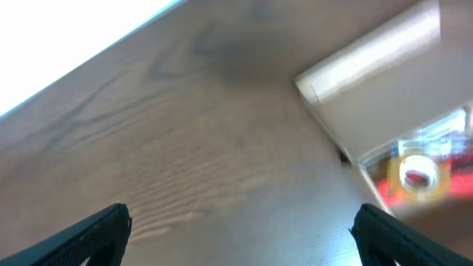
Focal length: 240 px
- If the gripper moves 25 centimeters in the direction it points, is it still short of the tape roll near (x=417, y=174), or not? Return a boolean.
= false
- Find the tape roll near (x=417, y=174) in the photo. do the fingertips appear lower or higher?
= lower
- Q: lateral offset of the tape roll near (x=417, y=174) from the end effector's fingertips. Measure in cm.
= 22.9 to the right
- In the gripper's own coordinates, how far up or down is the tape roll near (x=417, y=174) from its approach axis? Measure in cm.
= 10.8 down
